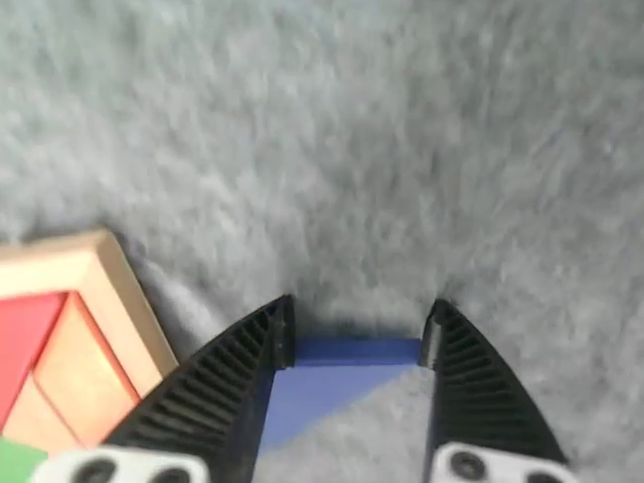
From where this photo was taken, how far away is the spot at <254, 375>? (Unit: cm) approx. 9.5 cm
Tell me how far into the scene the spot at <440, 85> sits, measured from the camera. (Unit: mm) approx. 90 mm
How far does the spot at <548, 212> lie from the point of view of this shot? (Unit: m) approx. 0.102 m
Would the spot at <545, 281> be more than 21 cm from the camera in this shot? no
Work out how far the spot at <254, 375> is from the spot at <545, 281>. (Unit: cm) approx. 7.3 cm
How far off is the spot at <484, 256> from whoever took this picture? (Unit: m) approx. 0.109 m
